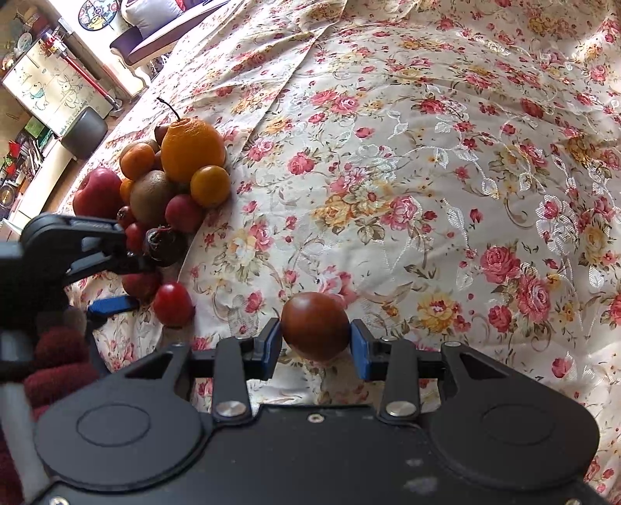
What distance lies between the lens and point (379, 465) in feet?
0.134

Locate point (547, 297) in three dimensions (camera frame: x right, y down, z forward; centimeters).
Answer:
(14.4, 2.6, 13.9)

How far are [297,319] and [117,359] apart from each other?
23.5cm

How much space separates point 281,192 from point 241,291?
0.084 metres

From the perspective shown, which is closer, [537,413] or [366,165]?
[537,413]

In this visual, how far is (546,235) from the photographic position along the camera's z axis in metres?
0.151

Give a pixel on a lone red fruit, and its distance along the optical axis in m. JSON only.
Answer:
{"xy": [173, 303], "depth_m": 0.205}

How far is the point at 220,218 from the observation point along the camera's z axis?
24.5 centimetres

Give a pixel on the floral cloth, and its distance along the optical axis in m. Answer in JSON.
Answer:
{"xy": [427, 175], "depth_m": 0.190}

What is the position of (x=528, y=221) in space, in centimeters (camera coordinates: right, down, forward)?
(14.3, -2.4, 15.8)

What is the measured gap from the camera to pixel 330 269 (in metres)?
0.189

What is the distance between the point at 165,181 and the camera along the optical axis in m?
0.250

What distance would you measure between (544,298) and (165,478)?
0.199 meters

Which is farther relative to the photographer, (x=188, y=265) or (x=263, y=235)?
(x=188, y=265)

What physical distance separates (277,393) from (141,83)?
8.859 ft

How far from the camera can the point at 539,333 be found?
134mm

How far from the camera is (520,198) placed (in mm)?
164

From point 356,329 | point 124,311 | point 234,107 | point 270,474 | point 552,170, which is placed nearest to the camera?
point 270,474

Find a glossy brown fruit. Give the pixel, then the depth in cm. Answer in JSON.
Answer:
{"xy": [315, 325], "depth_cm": 12.5}

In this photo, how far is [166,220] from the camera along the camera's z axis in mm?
240
